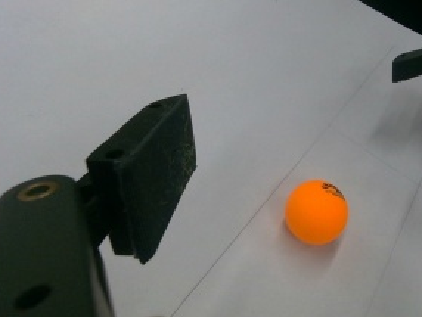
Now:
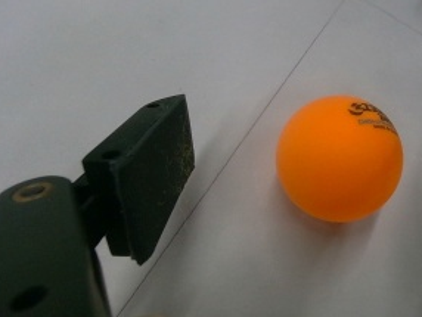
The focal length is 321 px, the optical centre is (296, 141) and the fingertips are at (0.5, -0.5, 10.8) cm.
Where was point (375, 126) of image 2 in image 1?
[333, 194]
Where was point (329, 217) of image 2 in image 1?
[311, 240]
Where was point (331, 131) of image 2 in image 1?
[313, 195]
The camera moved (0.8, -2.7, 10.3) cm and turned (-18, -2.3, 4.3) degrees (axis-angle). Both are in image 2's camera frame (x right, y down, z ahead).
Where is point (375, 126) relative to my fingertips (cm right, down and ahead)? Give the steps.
Match in image 1: (333, 194)
Lens distortion: small
Without the rotation = (333, 194) rotated by (18, 2.3, -4.3) degrees = (346, 89)
Shift in y = 89 - 126 = -37 px
Pixels from centre = 89 - 141 = -52 px
Depth = (focal length * move down - pixels from centre * move ahead) / shift = (321 * (-2.7) - (-52) * 10.3) / (-37) = (-866.7 - (-535.6)) / (-37) = -331.1 / (-37) = 8.9 cm
Right of the camera = (x - centre x) * depth / focal length = (375 - 296) * 8.9 / 321 = 2.2 cm
Down from the camera = (y - centre y) * depth / focal length = (126 - 141) * 8.9 / 321 = -0.4 cm
From the fingertips = (right, down, depth) - fingertips = (2.2, -0.4, 8.9) - (0.5, -0.5, 10.8) = (1.7, 0.1, -1.9) cm
Would the fingertips close on that exact spot? yes
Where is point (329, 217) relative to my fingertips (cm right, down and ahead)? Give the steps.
Match in image 1: (311, 240)
Lens distortion: small
Without the rotation = (311, 240) rotated by (18, 2.3, -4.3) degrees = (326, 135)
Shift in y = 135 - 217 = -82 px
Pixels from centre = 135 - 141 = -6 px
Depth = (focal length * move down - pixels from centre * move ahead) / shift = (321 * (-2.7) - (-6) * 10.3) / (-82) = (-866.7 - (-61.8)) / (-82) = -804.9 / (-82) = 9.8 cm
Right of the camera = (x - centre x) * depth / focal length = (329 - 296) * 9.8 / 321 = 1.0 cm
Down from the camera = (y - centre y) * depth / focal length = (217 - 141) * 9.8 / 321 = 2.3 cm
From the fingertips = (right, down, depth) - fingertips = (1.0, 2.3, 9.8) - (0.5, -0.5, 10.8) = (0.5, 2.8, -1.0) cm
Would the fingertips close on that exact spot? no
